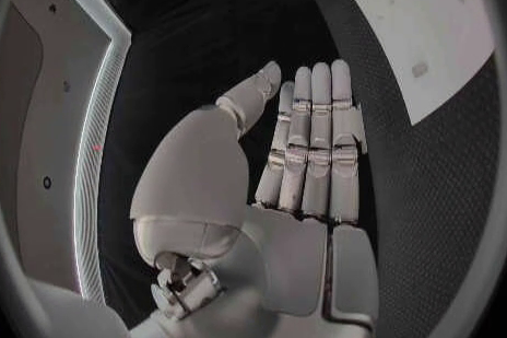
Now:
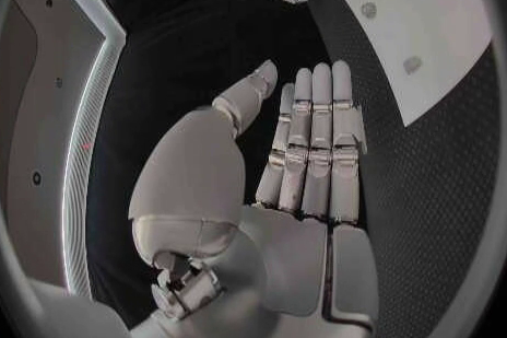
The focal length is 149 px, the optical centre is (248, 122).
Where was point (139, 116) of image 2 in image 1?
[147, 116]
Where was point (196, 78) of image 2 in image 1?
[203, 76]
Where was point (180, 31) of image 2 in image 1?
[186, 30]
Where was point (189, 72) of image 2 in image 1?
[196, 71]
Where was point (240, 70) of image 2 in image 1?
[248, 68]
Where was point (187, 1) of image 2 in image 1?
[191, 0]
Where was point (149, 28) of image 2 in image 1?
[153, 28]
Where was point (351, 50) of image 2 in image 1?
[361, 50]
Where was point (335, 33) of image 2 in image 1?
[345, 32]
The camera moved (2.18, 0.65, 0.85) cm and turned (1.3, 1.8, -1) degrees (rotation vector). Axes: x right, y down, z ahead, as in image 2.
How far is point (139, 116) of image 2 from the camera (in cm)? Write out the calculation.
Match in image 1: (147, 116)
Lens distortion: too large to triangulate
Depth ~ 86.1 cm
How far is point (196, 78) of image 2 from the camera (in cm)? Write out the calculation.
Match in image 1: (203, 76)
Lens distortion: too large to triangulate
Depth ~ 87.1 cm
